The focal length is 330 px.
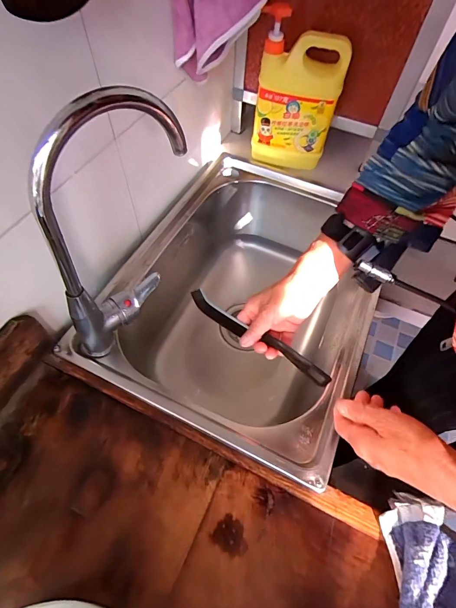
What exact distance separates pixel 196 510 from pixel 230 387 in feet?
0.958

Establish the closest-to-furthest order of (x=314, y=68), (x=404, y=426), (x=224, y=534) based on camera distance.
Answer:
(x=404, y=426), (x=224, y=534), (x=314, y=68)

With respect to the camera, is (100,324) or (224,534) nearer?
(224,534)

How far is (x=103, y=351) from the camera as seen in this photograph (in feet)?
1.491

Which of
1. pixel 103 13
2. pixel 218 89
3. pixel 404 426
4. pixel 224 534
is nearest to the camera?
pixel 404 426

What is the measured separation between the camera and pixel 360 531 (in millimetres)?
353

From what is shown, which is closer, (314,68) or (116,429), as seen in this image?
(116,429)

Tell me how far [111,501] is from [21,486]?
101 mm

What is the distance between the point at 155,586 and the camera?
1.065 ft

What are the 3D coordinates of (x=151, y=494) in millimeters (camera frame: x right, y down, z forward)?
(-84, 208, 362)

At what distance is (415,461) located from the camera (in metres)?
0.262

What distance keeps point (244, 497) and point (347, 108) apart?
68.6 cm

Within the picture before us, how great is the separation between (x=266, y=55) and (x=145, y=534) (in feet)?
2.313

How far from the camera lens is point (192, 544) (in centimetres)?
34.1

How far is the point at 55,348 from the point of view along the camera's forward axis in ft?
1.443

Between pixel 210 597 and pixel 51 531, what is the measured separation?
0.572 feet

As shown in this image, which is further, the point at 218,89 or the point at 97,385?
the point at 218,89

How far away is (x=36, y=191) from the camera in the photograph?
29.9 centimetres

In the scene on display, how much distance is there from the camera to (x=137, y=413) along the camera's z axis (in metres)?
0.408

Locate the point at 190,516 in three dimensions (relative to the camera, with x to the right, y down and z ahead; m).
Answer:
(-0.040, 0.225, 0.352)

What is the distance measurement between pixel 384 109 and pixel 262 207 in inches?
11.18

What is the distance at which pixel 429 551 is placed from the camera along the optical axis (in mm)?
324

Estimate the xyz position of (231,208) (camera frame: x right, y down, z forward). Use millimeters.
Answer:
(8, -214, 740)
